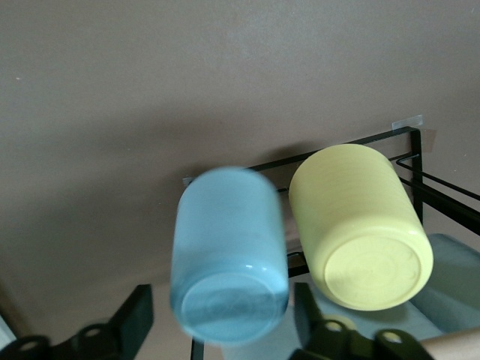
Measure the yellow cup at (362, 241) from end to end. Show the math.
Physical size: about 9.9 cm
Endpoints: (322, 149), (391, 306)
Apparent size = sqrt((391 - 322)^2 + (306 - 149)^2) = 171 px
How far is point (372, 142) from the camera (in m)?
0.282
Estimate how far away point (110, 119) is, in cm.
25.6
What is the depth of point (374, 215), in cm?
13.0
